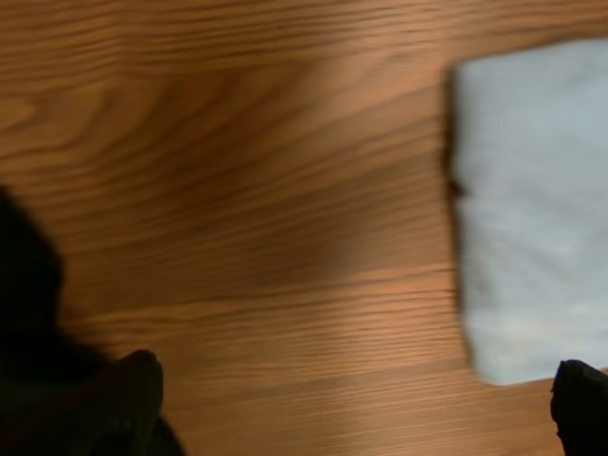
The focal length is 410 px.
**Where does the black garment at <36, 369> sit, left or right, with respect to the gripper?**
Left.

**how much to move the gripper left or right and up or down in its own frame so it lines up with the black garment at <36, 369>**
0.173 meters to the left, 0.091 meters down.

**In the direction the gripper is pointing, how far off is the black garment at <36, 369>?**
0.091 meters.

